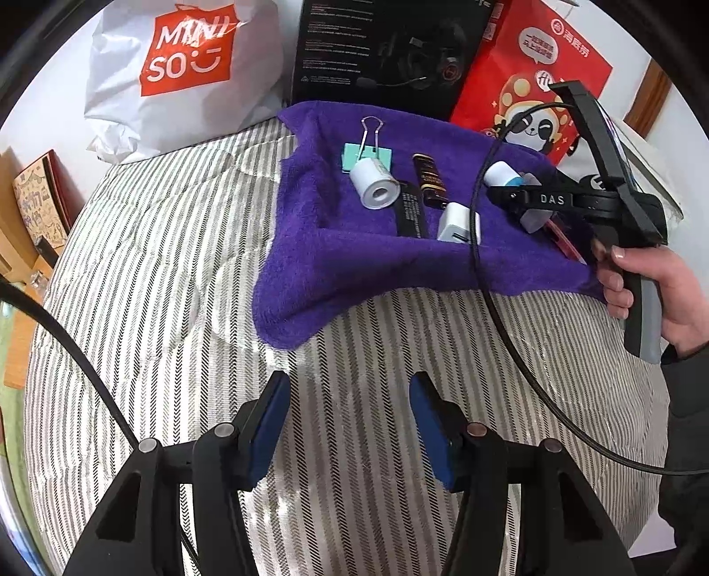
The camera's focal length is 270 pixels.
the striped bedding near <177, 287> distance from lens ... 15 cm.
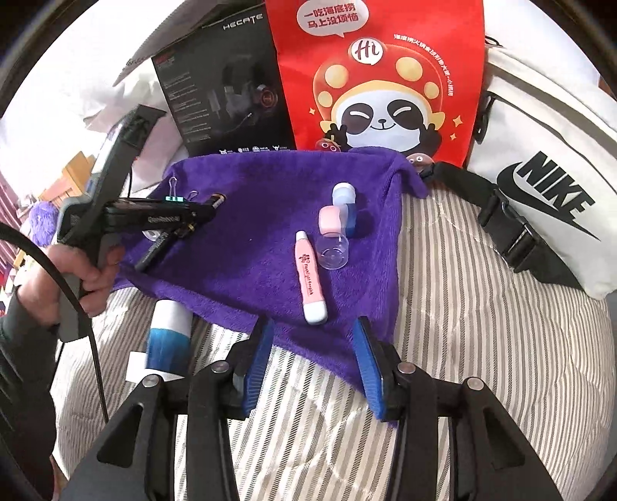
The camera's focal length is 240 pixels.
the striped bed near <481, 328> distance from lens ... 15 cm.
